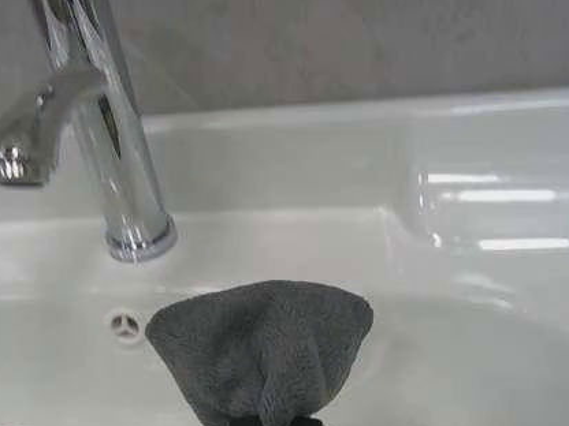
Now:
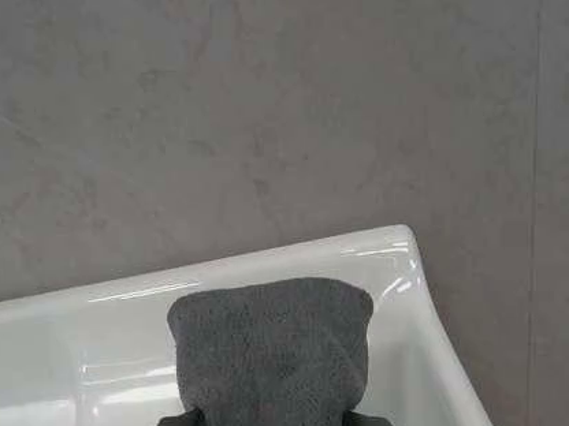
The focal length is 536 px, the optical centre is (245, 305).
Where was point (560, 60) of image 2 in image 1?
out of view
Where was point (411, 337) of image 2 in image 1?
out of view
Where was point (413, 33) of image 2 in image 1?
out of view
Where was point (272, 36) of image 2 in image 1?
out of view
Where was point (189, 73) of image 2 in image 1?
out of view
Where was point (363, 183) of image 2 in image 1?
out of view
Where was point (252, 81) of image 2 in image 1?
out of view
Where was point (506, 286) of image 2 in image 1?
out of view
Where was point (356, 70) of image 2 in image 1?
out of view
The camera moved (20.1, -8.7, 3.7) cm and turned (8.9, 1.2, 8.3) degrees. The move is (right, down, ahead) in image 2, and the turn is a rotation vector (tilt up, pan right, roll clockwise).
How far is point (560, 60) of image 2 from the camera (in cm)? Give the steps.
In image 1: out of view, so can't triangulate
Depth ≈ 27.7 cm
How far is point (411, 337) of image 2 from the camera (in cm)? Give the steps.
In image 1: out of view, so can't triangulate
Depth ≈ 27.1 cm
